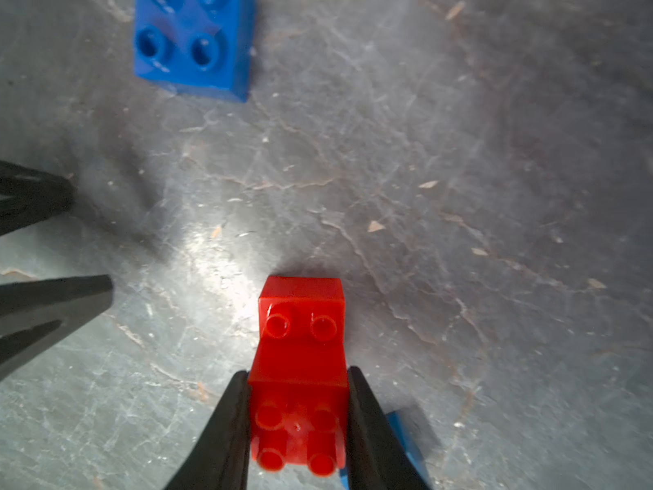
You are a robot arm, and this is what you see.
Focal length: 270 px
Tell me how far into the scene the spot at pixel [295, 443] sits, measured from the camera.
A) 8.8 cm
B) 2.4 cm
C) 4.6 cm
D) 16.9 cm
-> A
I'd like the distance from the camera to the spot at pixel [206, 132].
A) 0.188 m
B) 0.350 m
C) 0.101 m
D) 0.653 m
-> C
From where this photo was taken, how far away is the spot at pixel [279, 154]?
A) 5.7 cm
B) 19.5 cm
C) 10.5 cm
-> C
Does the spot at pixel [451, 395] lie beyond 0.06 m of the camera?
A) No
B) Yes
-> B
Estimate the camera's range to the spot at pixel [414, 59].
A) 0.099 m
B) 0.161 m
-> A
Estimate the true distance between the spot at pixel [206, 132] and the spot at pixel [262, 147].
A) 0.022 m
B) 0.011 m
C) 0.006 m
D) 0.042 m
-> A
